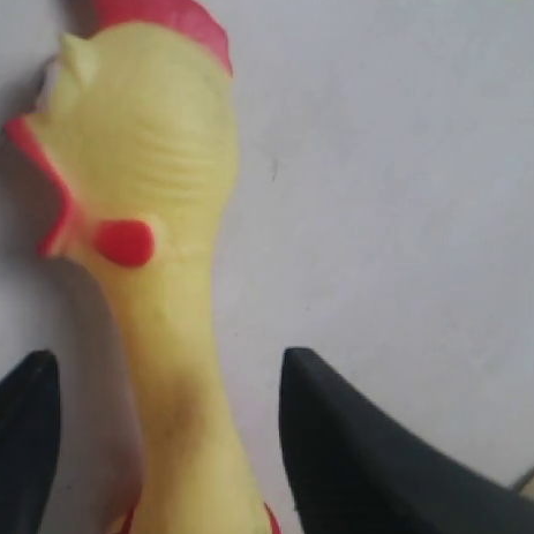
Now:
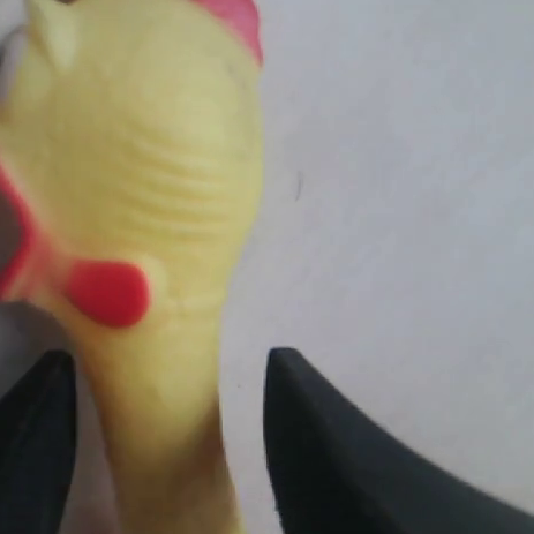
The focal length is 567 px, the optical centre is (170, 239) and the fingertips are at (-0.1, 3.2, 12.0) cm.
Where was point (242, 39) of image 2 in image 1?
[216, 58]
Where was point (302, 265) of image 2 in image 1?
[281, 235]
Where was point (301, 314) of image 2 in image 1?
[282, 275]
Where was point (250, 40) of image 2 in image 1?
[222, 58]
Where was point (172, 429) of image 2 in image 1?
[177, 347]
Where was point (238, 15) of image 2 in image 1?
[212, 40]
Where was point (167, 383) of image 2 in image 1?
[171, 311]
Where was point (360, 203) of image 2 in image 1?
[326, 184]
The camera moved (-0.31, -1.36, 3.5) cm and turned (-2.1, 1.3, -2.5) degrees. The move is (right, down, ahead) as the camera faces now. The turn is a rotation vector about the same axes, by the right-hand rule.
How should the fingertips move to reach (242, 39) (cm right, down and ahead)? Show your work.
Match in image 1: (216, 58)
Lens distortion: small
Corrected for the turn = (216, 58) rotated by (2.1, -1.3, 2.5) degrees = (212, 37)
Disparity in x = 212 − 242 = -30 px
Pixels from centre = 212 − 170 = 42 px
Depth = (focal length × move right − pixels from centre × move ahead) ÷ disparity = (567 × (-0.31) − 42 × 3.5) ÷ (-30) = (-175.77 − 147) ÷ (-30) = -322.77 ÷ (-30) = 10.8 cm
Right of the camera = (x − centre x) × depth ÷ focal length = (242 − 170) × 10.8 ÷ 567 = 1.4 cm
Down from the camera = (y − centre y) × depth ÷ focal length = (39 − 239) × 10.8 ÷ 567 = -3.8 cm
From the fingertips = (right, down, depth) − fingertips = (1.4, -3.8, 10.8) − (-0.1, 3.2, 12.0) = (1.5, -7.0, -1.2) cm
Would closing now pinch that exact spot? no
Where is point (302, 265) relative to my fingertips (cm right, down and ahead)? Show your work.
Match in image 1: (281, 235)
Lens distortion: small
Corrected for the turn = (281, 235) rotated by (2.1, -1.3, 2.5) degrees = (268, 219)
Disparity in y = 219 − 265 = -46 px
Pixels from centre = 219 − 239 = -20 px
Depth = (focal length × move down − pixels from centre × move ahead) ÷ disparity = (567 × (-1.36) − (-20) × 3.5) ÷ (-46) = (-771.12 − (-70)) ÷ (-46) = -701.12 ÷ (-46) = 15.2 cm
Right of the camera = (x − centre x) × depth ÷ focal length = (302 − 170) × 15.2 ÷ 567 = 3.5 cm
Down from the camera = (y − centre y) × depth ÷ focal length = (265 − 239) × 15.2 ÷ 567 = 0.7 cm
From the fingertips = (right, down, depth) − fingertips = (3.5, 0.7, 15.2) − (-0.1, 3.2, 12.0) = (3.6, -2.5, 3.2) cm
Would closing now pinch that exact spot? no
